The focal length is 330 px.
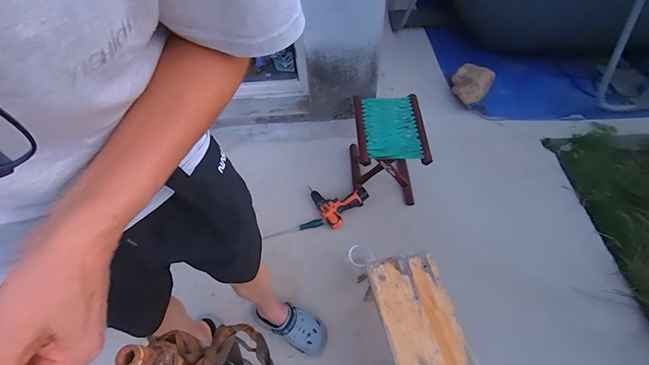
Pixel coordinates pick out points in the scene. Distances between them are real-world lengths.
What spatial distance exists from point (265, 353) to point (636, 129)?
1.710 metres

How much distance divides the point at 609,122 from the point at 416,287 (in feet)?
3.942

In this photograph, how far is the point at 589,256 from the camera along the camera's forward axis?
1.077 meters

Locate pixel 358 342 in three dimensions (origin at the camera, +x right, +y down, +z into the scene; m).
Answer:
(0.104, 0.480, 0.978)

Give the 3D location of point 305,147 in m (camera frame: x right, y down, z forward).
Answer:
(-0.078, -0.148, 1.358)

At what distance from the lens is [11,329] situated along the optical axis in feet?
0.625

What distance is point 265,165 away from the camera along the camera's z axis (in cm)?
130.8

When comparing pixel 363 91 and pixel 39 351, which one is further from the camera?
pixel 363 91

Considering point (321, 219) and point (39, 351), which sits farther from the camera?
point (321, 219)

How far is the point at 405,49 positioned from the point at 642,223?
113.1 cm

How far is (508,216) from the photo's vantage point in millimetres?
1212

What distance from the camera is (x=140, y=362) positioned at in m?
0.350

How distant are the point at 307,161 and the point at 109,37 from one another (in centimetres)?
112.6

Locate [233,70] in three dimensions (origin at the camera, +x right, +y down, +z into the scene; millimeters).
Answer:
(-88, -107, 312)

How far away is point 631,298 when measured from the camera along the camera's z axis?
1.018 meters

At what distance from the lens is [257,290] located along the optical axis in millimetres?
804

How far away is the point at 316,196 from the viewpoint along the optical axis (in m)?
1.223

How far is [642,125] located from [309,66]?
4.804 ft

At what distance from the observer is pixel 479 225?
1.221 meters

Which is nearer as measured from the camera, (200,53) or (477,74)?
(200,53)

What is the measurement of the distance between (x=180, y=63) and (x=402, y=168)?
108.2 centimetres

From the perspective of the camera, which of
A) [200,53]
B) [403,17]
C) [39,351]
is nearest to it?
[39,351]

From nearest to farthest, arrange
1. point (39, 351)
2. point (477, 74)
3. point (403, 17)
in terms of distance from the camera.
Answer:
point (39, 351) → point (477, 74) → point (403, 17)
